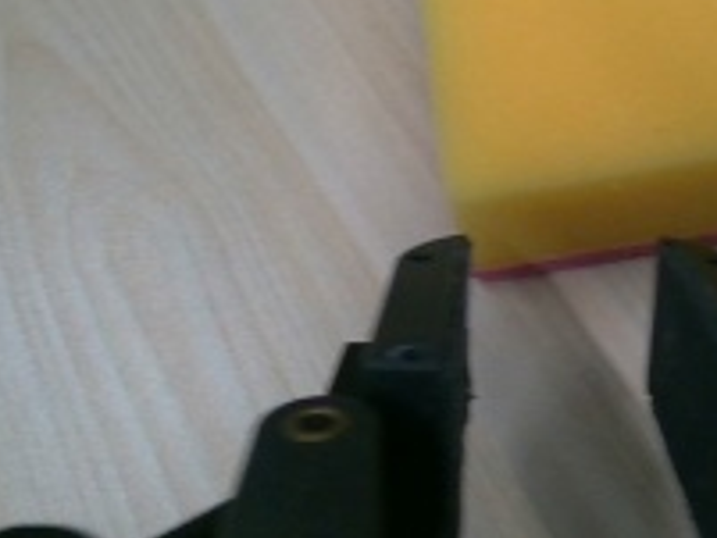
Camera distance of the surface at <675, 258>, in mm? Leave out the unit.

93

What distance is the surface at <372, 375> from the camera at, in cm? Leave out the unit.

7.3

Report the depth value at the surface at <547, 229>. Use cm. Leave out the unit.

11.6

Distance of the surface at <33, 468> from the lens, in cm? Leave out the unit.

14.2

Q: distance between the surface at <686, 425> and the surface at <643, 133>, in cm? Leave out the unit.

4.3

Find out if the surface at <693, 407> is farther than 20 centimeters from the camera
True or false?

false

